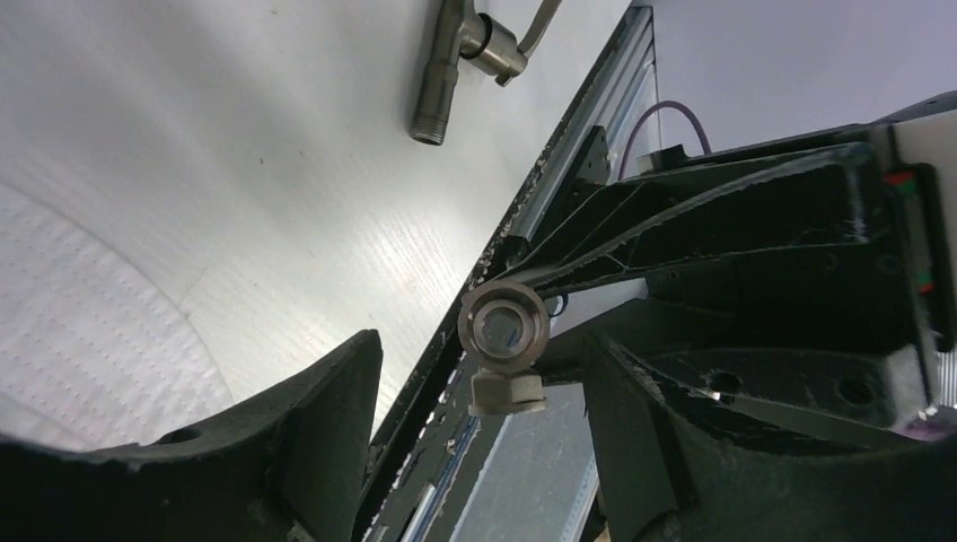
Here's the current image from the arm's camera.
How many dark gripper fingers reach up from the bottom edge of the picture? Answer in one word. Two
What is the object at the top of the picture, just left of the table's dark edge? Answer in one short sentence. It is a grey metal pipe-like fitting with a threaded end and a side piece like a lever.
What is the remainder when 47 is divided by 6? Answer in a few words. The remainder is 5.
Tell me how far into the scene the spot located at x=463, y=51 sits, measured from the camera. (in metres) 0.288
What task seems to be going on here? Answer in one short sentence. A gripper seems to be handling or reaching for a metal fitting near the edge of a white work surface.
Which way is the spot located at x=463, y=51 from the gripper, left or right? left
